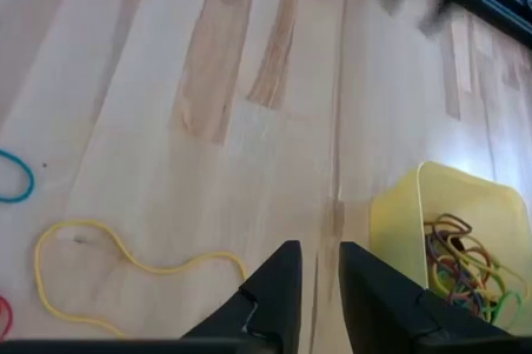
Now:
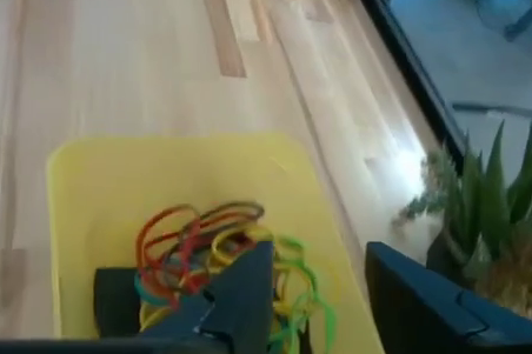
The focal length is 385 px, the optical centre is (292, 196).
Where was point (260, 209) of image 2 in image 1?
[469, 228]
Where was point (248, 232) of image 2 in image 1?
[461, 240]
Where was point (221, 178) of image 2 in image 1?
[461, 199]
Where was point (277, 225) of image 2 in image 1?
[480, 240]
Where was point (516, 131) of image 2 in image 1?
out of view
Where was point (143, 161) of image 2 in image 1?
[439, 179]
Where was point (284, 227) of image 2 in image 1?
[487, 244]
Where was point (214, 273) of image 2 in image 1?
[454, 259]
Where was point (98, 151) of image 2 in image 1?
[430, 169]
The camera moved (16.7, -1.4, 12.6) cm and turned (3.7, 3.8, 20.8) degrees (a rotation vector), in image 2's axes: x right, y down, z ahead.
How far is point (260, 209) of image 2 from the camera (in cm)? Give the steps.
Match in image 1: (469, 228)
Lens distortion: small
Corrected for the turn = (469, 228) rotated by (-3.7, -3.8, -20.8) degrees = (444, 192)
Shift in x = 444 - 260 = 184 px
Pixels from centre = 444 - 292 = 152 px
Depth = (focal length · move right - pixels from centre · move ahead) / shift = (385 · 16.7 - 152 · 12.6) / 184 = (6429.5 - 1915.2) / 184 = 4514.3 / 184 = 24.5 cm
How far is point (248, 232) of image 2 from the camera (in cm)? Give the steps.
Match in image 1: (461, 240)
Lens distortion: small
Corrected for the turn = (461, 240) rotated by (-3.7, -3.8, -20.8) degrees = (441, 206)
Shift in x = 441 - 248 = 193 px
Pixels from centre = 441 - 292 = 149 px
Depth = (focal length · move right - pixels from centre · move ahead) / shift = (385 · 16.7 - 149 · 12.6) / 193 = (6429.5 - 1877.4) / 193 = 4552.1 / 193 = 23.6 cm
